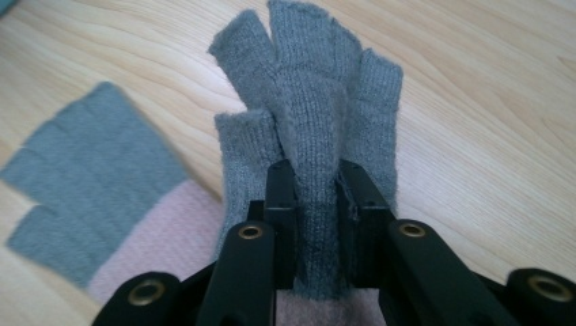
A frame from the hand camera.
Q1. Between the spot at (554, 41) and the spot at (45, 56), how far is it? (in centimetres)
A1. Around 38.8 centimetres

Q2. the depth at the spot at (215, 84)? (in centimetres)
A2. Around 21.6 centimetres

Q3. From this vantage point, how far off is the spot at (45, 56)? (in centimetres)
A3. Around 22.5 centimetres

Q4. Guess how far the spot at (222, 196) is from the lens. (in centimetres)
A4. Around 18.8 centimetres

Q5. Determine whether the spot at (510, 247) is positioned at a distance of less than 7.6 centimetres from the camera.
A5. Nope

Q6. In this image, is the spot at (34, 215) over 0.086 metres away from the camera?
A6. Yep

